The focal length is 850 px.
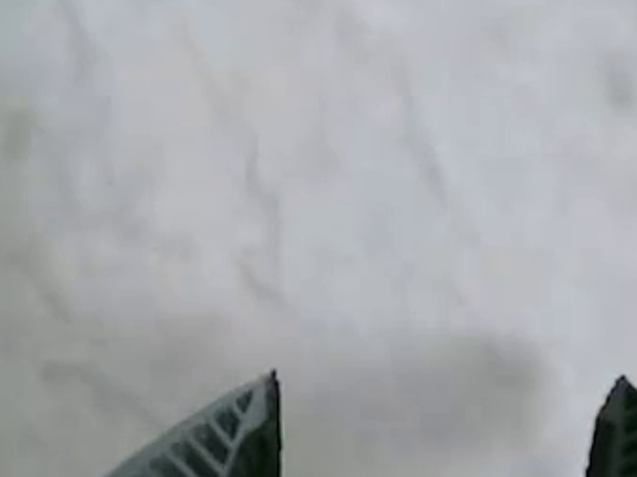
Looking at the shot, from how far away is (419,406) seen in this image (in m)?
0.134

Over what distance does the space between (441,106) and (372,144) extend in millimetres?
12

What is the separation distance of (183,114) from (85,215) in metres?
0.024

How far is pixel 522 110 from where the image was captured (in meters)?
0.125

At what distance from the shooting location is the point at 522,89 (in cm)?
12.5

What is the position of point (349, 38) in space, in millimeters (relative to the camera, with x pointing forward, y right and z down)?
(129, 5, -30)

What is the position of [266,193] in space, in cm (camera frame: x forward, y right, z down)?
(13.5, -0.8, -0.7)

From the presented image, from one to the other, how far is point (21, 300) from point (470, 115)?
8.1cm

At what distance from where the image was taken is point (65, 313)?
0.476 ft

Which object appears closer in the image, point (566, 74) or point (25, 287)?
point (566, 74)

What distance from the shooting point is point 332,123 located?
131 millimetres

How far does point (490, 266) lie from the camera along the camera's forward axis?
5.07 inches

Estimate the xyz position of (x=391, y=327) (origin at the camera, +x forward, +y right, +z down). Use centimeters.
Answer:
(13.3, 1.1, 1.4)

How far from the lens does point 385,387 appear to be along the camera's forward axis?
0.441 ft

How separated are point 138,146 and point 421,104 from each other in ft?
0.151

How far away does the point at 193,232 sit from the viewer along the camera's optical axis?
13.8cm

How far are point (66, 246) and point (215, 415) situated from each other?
0.152 feet

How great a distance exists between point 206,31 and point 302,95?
1.8cm

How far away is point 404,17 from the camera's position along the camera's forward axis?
0.127 m
